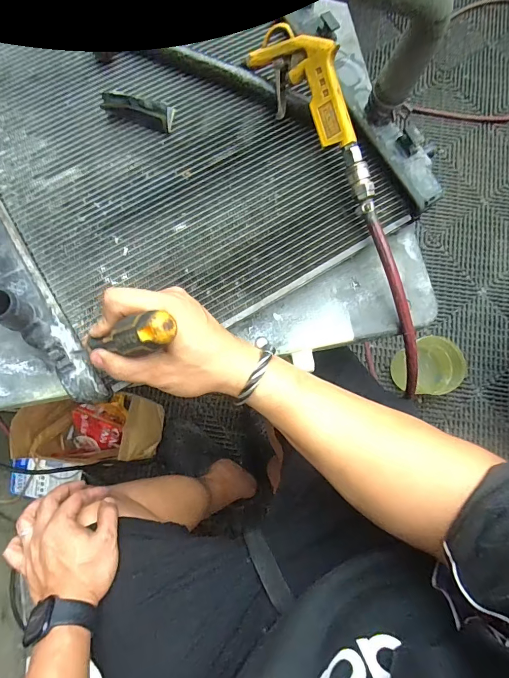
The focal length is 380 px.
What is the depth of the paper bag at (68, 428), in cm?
85.7
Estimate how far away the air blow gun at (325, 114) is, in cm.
38.6
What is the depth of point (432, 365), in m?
0.909
